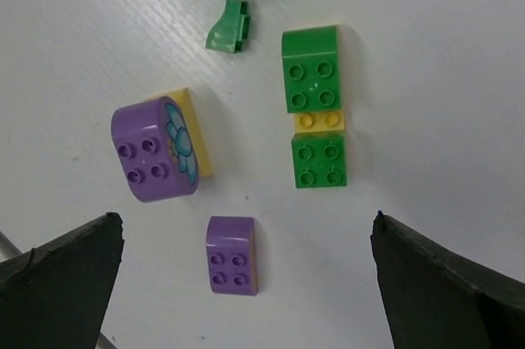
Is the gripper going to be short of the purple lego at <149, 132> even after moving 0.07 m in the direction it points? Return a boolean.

true

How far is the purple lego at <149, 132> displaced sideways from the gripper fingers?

60 mm left

